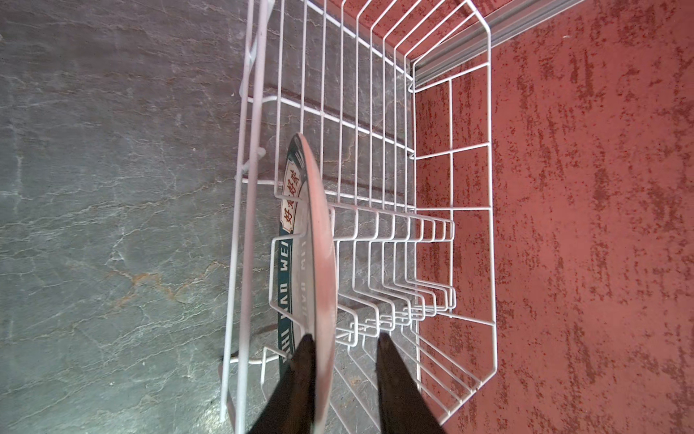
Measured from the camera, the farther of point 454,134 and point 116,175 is point 454,134.
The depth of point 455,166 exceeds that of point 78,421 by 282 millimetres.
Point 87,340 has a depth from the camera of 162 millimetres.
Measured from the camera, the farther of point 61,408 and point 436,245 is point 436,245.
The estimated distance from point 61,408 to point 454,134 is 537 millimetres.
